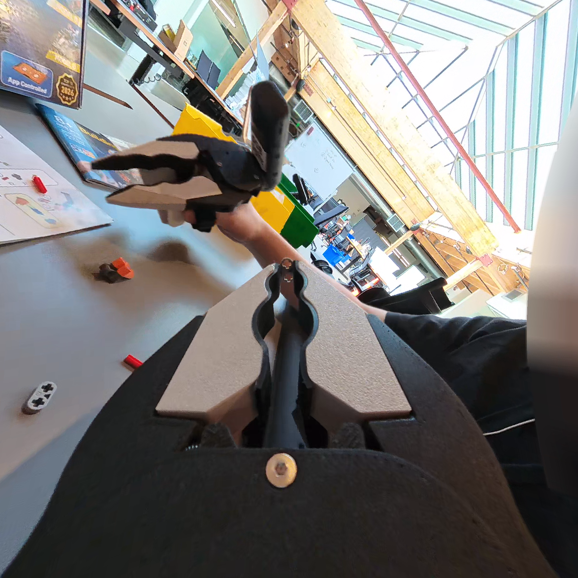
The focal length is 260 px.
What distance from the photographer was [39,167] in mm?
238

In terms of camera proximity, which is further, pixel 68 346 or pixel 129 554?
pixel 68 346

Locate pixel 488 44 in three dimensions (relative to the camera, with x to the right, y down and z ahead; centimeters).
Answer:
(379.5, -463.6, 492.8)

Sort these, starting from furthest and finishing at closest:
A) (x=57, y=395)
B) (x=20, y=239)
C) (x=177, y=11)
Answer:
(x=177, y=11) > (x=20, y=239) > (x=57, y=395)

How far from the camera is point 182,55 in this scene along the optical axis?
99.82 inches

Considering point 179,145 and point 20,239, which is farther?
point 179,145

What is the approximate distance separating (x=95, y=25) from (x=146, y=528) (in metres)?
6.030

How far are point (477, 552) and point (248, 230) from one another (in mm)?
339

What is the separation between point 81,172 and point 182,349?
31.0 centimetres

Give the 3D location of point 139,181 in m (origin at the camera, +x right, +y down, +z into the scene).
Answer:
(-0.208, -0.150, 0.364)

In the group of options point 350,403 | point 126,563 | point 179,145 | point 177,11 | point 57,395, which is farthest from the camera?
point 177,11

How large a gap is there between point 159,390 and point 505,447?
33.8cm

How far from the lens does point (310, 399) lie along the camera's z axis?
7.2cm

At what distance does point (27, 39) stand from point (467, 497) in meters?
0.431

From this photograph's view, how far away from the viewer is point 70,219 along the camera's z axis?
0.224m

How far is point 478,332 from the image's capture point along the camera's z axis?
1.187ft

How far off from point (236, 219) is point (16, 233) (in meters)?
0.197

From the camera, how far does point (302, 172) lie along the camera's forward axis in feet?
12.316

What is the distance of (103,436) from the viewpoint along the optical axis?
0.060m

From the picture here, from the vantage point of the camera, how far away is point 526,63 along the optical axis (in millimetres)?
4628

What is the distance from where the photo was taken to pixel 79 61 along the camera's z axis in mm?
296

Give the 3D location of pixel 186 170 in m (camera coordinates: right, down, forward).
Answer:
(-0.111, -0.128, 0.283)

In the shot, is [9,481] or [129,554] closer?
[129,554]
